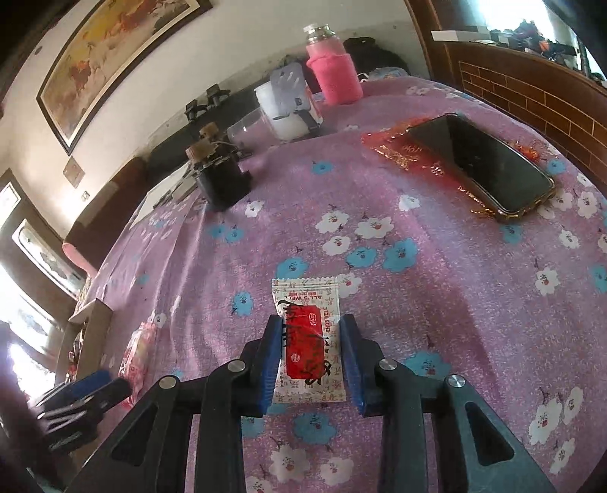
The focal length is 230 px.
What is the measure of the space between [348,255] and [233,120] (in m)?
1.41

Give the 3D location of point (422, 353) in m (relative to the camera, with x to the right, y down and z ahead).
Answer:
(0.057, 0.047, 0.100)

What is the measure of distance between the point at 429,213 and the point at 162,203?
1.753 feet

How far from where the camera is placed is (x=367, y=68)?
0.98m

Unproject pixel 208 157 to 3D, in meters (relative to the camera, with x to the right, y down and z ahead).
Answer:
(-0.126, -0.128, 0.252)

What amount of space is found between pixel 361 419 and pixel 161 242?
1.160 ft

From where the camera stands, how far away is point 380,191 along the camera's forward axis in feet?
0.59

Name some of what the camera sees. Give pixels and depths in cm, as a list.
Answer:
- pink bottle (332, 66): 30.8 cm
- white container (288, 128): 31.7 cm
- phone (482, 165): 14.2 cm
- pink packet (137, 355): 16.7 cm

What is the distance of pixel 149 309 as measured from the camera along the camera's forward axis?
22.2cm

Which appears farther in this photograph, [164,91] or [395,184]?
[164,91]

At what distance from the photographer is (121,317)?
24.3cm

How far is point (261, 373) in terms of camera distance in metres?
0.08

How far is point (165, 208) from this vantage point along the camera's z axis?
427 mm

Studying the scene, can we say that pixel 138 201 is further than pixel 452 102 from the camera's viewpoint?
Yes

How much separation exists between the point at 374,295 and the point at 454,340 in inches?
2.11

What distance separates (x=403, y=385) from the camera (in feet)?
0.21

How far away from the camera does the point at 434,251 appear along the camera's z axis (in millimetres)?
129
